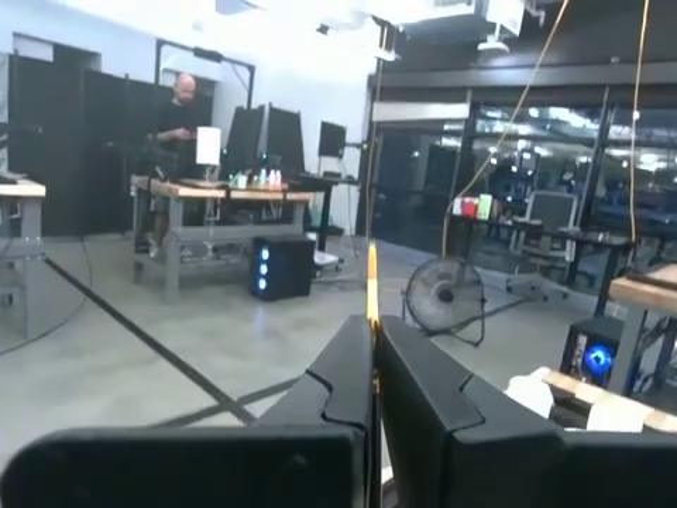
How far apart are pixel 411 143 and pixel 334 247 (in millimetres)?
1512

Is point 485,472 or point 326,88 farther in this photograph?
point 326,88

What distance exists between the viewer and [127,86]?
4260 mm

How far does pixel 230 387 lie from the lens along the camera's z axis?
2210 mm

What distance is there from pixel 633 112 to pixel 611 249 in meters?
1.310

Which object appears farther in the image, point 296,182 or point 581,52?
point 581,52

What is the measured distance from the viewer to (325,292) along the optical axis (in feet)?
12.944

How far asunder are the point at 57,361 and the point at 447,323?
7.589 ft

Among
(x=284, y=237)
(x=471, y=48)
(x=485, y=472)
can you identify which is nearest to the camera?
(x=485, y=472)

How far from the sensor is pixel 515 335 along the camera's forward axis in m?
3.359

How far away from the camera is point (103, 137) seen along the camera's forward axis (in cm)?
424.3

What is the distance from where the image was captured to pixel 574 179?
13.858 ft

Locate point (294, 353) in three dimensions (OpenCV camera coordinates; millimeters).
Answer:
(-260, 584, 2683)

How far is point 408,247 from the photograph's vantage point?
5.249 m

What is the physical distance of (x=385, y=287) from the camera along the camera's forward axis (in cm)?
401.8

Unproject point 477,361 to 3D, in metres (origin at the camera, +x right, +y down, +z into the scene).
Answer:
(0.857, 0.665, 2.801)

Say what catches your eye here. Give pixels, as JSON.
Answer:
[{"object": "thin paintbrush", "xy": [374, 288]}]

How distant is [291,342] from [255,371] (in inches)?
18.87
